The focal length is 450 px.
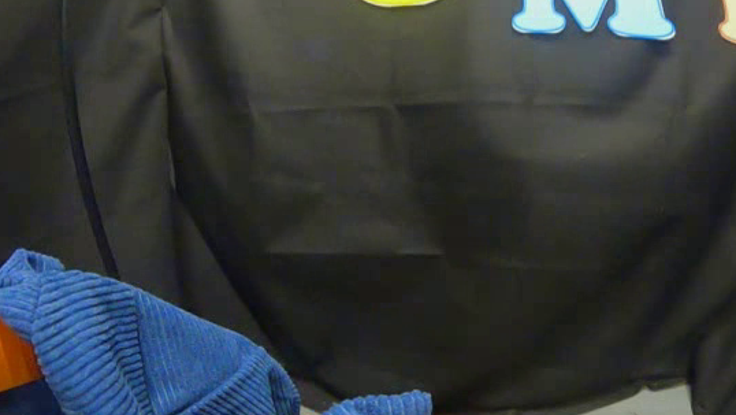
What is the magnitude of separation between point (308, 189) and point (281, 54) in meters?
0.358

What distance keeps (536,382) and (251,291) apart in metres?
0.790

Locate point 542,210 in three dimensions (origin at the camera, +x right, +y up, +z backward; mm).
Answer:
(355, -3, -851)

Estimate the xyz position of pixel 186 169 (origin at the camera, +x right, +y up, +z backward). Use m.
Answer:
(-0.466, 0.116, -1.062)

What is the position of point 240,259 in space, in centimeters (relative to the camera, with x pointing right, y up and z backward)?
(-32.8, -14.6, -108.6)

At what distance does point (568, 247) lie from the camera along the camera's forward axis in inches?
33.73

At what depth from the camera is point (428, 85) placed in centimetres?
85.6

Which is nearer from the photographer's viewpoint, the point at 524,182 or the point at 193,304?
the point at 524,182

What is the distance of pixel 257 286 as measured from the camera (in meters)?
1.094

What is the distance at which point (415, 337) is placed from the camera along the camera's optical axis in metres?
0.998

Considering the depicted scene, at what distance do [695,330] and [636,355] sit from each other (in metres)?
0.179

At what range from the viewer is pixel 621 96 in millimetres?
749

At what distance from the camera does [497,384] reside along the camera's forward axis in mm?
990

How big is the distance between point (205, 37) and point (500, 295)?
989 millimetres

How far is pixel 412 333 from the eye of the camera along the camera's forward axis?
99.6 centimetres

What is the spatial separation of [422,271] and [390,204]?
0.181 m

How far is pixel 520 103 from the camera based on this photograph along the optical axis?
0.810 metres

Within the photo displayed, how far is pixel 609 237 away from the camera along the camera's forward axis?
0.830 metres

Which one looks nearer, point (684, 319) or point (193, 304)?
point (684, 319)

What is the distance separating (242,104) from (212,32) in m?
0.237
